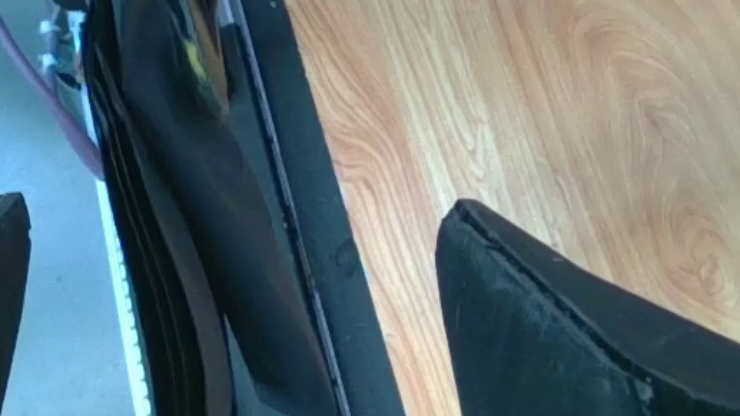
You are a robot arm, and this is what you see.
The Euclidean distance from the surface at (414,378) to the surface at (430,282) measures 5.1 centimetres.
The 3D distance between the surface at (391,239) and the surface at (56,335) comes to 24.3 centimetres.
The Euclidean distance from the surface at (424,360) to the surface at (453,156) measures 11.2 centimetres.
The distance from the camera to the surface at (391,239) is 53.1 centimetres.
